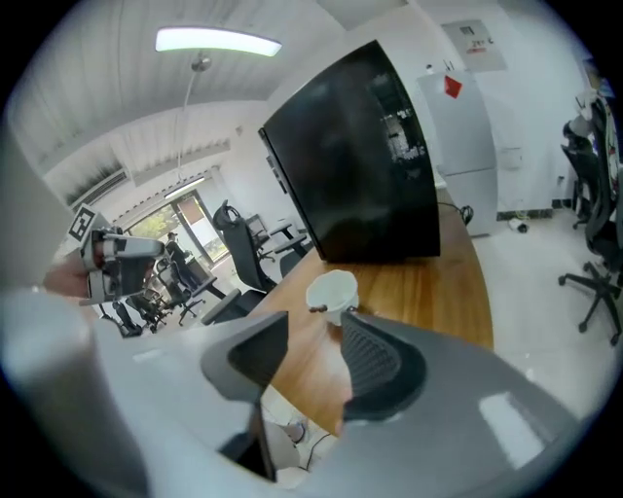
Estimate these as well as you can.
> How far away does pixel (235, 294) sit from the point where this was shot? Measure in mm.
640 millimetres
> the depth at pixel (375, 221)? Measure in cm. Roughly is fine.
33 centimetres
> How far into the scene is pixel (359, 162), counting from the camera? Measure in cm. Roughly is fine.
27 centimetres
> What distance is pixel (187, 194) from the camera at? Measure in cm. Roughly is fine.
381 centimetres
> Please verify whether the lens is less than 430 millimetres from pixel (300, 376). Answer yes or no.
Yes
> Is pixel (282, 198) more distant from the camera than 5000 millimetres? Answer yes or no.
No
